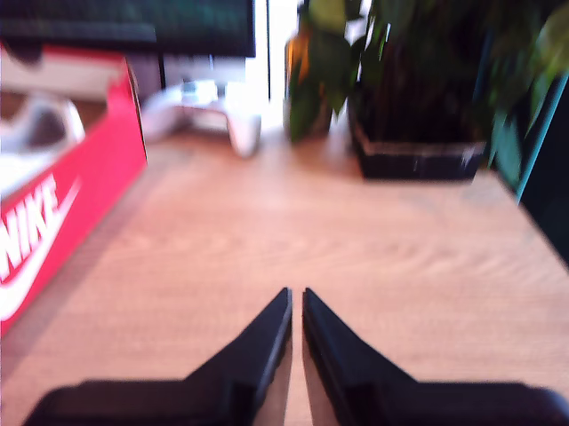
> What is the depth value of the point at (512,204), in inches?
15.8in.
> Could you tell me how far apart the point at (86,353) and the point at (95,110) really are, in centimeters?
24.8cm.
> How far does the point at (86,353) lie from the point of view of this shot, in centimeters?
26.1cm.
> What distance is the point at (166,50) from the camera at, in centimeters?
39.3cm.
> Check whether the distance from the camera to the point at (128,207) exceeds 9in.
Yep.
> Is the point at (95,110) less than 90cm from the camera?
Yep.
